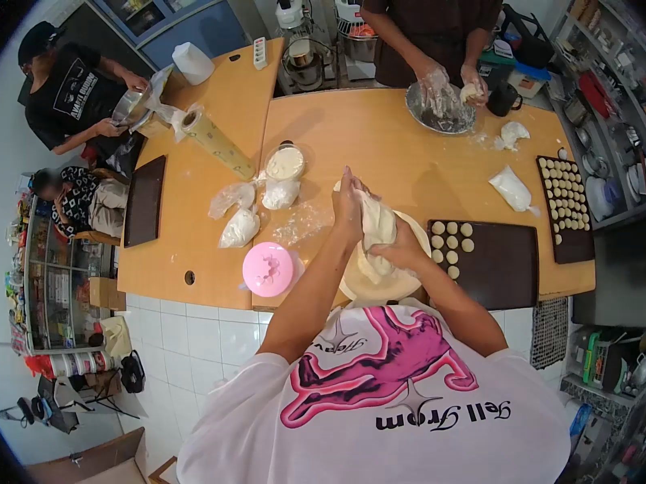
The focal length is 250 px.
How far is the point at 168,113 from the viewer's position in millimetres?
802

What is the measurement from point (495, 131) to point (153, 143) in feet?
4.61

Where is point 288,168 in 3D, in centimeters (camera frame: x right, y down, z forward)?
(-9.9, -21.1, 69.1)

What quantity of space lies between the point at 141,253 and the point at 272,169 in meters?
0.58

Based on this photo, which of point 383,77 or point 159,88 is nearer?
point 383,77

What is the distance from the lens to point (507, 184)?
557 mm

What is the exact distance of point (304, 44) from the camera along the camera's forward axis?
4.189 ft

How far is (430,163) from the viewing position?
2.133 ft

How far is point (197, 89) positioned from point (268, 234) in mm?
830

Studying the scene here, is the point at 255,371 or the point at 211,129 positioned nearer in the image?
the point at 255,371

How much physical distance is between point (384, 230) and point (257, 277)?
0.28m

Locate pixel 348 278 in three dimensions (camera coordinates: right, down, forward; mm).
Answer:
(64, 93, 625)

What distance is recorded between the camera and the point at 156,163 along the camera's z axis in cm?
85.8

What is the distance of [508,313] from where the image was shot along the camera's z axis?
3.646 ft

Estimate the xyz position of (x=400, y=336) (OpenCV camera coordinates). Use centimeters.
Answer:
(11.8, 14.6, 34.9)

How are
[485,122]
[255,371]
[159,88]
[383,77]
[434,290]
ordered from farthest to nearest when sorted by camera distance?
1. [159,88]
2. [383,77]
3. [485,122]
4. [434,290]
5. [255,371]

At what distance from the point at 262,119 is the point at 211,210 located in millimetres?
361

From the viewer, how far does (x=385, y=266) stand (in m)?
0.42

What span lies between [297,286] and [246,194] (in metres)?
0.42

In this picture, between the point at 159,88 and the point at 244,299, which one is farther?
the point at 159,88

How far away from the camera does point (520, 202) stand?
0.54 meters

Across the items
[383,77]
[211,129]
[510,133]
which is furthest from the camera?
[383,77]

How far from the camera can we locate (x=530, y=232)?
53.2cm
